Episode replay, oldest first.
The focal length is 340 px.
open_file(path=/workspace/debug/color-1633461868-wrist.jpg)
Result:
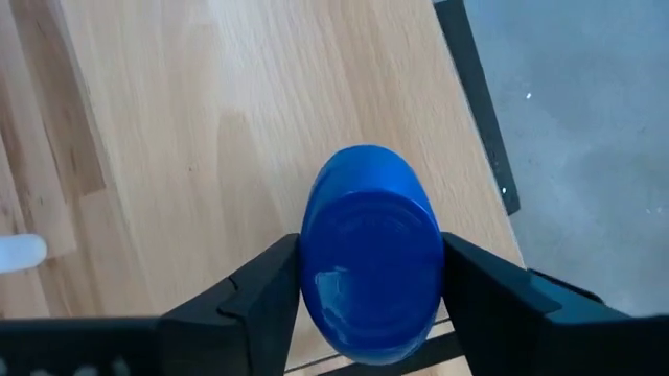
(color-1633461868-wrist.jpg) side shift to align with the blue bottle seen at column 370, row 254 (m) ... 0.003 to the left
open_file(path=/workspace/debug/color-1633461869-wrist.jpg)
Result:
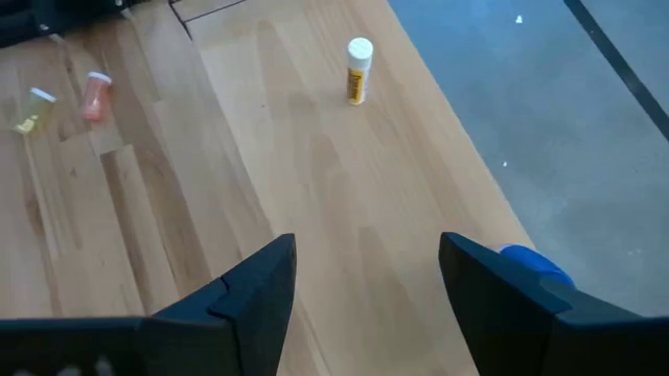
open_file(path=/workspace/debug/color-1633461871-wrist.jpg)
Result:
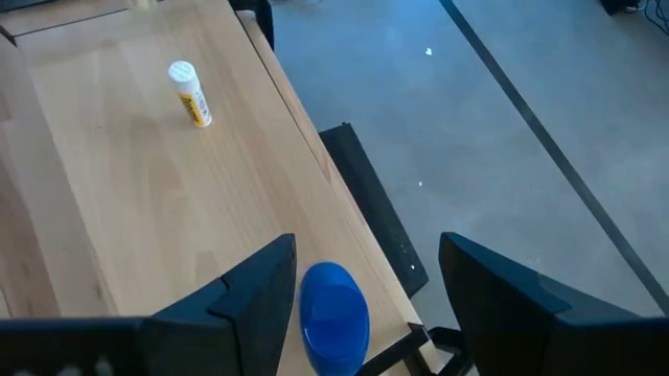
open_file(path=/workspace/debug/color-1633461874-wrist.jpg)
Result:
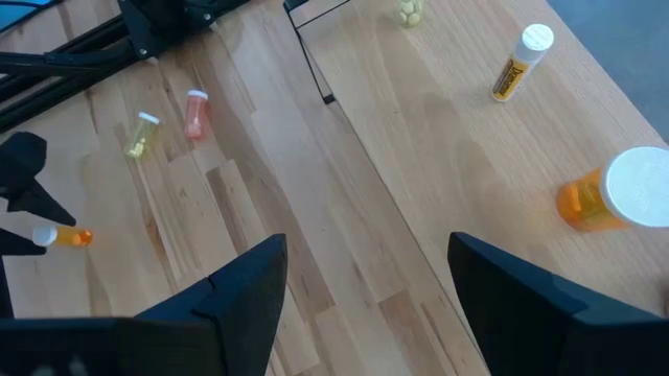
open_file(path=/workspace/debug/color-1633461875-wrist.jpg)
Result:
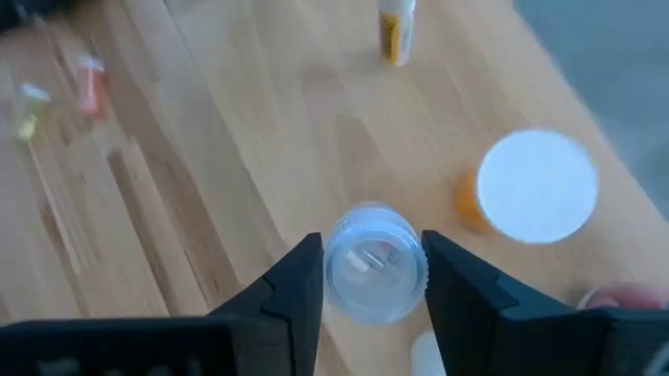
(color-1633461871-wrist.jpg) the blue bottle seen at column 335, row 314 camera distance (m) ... 0.192
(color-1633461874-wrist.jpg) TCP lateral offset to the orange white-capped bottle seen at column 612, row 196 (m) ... 0.140 to the right
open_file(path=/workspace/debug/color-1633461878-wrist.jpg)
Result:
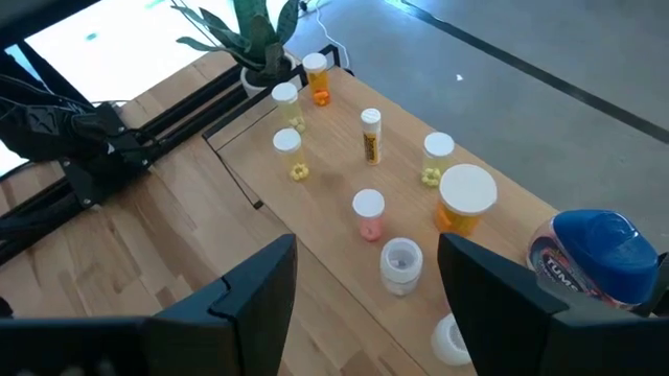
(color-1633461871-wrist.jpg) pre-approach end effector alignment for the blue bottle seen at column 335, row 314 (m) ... 0.014 to the left, 0.079 down
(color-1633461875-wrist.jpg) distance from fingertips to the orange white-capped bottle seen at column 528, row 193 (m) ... 0.071
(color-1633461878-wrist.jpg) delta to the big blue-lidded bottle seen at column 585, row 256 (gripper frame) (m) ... 0.150 to the right, 0.063 down, 0.095 forward
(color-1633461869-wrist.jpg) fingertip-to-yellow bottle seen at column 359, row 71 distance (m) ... 0.188
